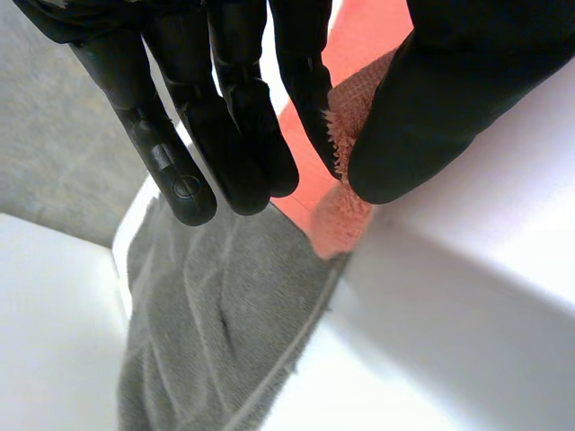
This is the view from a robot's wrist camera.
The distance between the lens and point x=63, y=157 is 65.4 cm.
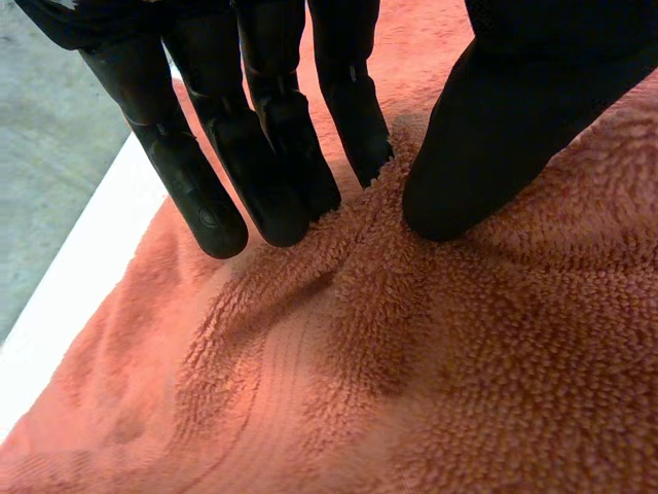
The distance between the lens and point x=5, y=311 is 43.9 cm.
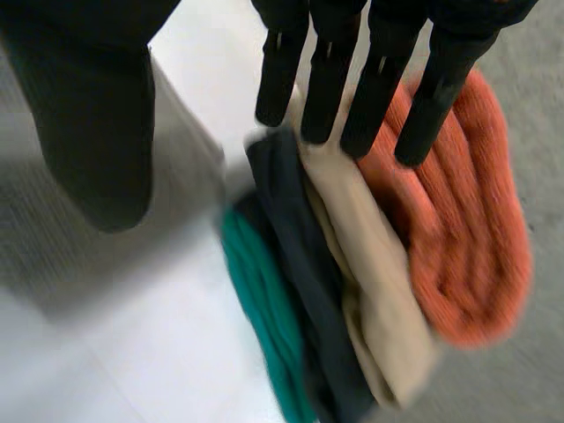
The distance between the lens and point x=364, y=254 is 21.9 cm.
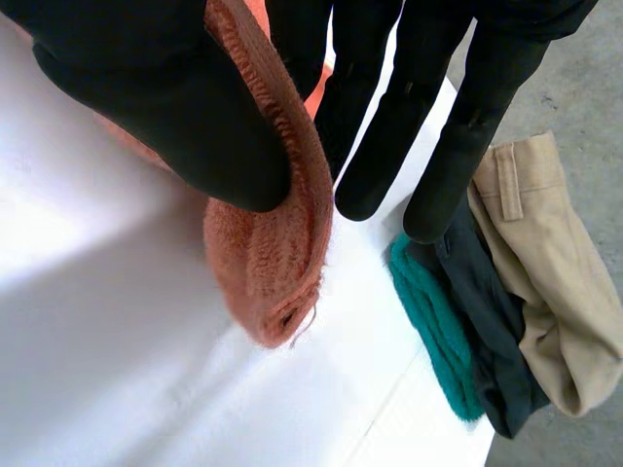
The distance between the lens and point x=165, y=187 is 26.8 cm.
